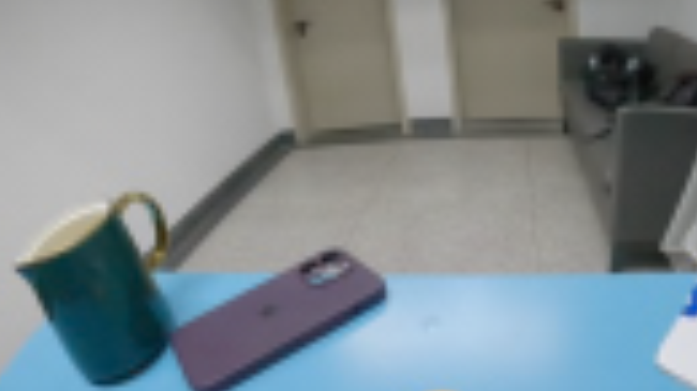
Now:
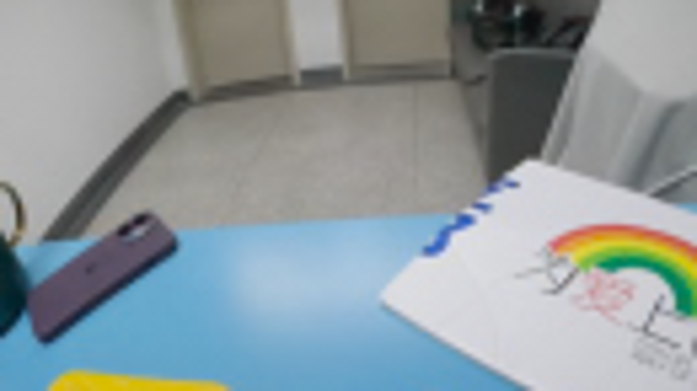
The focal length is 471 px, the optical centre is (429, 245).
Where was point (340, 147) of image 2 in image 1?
[455, 199]
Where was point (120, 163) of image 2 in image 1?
[223, 199]
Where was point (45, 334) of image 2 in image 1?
[206, 387]
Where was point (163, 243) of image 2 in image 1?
[370, 290]
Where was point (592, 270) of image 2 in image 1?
out of view
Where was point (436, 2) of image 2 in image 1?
[547, 56]
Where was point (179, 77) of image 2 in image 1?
[285, 119]
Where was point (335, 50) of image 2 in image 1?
[447, 101]
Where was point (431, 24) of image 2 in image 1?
[541, 78]
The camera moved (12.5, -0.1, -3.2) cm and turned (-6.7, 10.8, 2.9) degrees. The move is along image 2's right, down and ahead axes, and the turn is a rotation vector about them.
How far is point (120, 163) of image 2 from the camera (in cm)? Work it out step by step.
In image 1: (223, 199)
Lens distortion: too large to triangulate
Depth ≈ 244.8 cm
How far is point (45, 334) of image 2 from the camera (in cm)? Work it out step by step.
In image 1: (206, 387)
Lens distortion: too large to triangulate
Depth ≈ 28.2 cm
